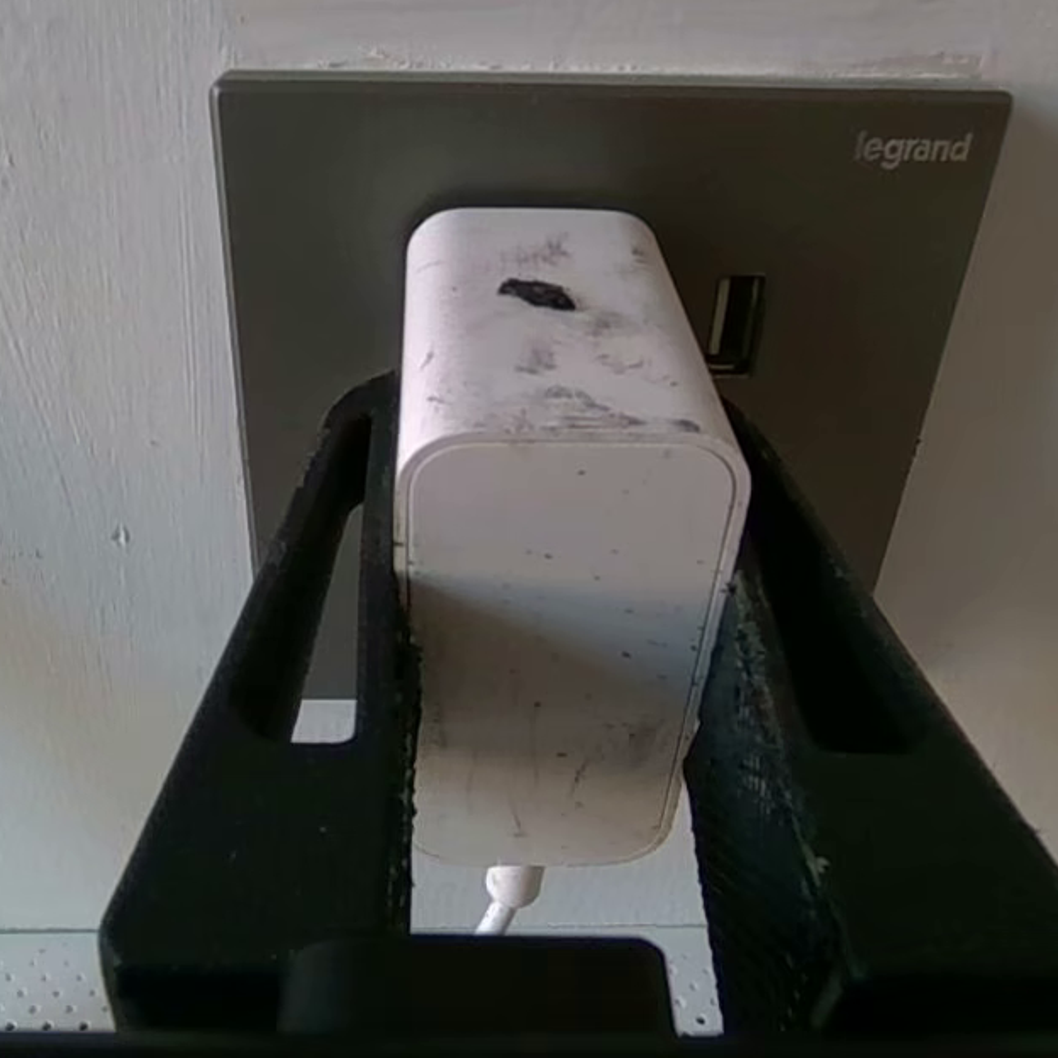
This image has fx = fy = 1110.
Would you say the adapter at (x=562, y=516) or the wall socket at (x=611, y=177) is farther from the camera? The wall socket
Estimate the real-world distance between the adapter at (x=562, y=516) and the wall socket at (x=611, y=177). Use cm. Approximately 4.9 cm
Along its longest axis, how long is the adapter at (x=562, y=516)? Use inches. Approximately 2.8 in
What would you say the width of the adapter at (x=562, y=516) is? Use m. Approximately 0.030 m
